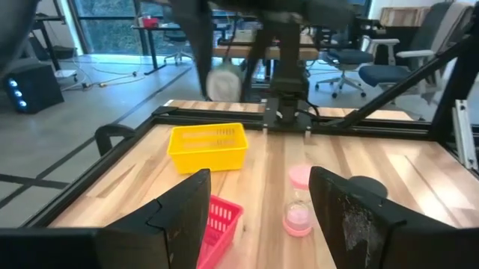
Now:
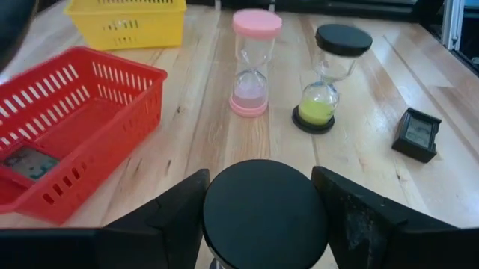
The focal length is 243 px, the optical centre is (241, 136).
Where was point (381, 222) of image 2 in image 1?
on the gripper
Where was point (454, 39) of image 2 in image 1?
[471, 160]
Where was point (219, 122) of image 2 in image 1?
[276, 241]
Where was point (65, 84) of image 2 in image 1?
hidden
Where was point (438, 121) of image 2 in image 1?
hidden
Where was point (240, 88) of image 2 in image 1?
[291, 215]
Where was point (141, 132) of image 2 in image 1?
[222, 251]
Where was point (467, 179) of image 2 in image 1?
out of view
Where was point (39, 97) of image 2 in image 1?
hidden
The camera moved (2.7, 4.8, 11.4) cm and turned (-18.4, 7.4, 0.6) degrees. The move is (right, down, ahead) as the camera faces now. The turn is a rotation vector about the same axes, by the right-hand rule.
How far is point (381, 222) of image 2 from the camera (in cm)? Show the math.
Match in image 1: it moves with the camera, so can't triangulate
Depth by eye ≈ 6.2 cm
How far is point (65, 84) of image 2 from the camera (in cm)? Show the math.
Match in image 1: hidden, so can't triangulate
Depth by eye ≈ 24.2 cm
